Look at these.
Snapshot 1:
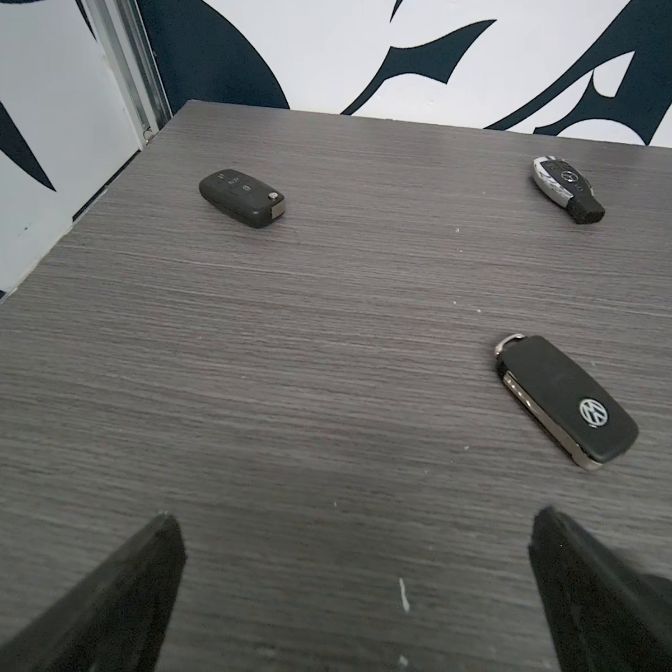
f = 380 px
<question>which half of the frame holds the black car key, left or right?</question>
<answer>right</answer>
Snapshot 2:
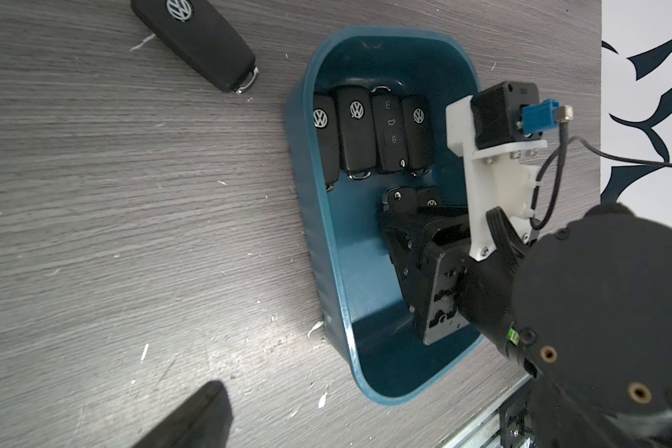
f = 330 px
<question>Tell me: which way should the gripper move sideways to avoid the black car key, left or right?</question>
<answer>right</answer>
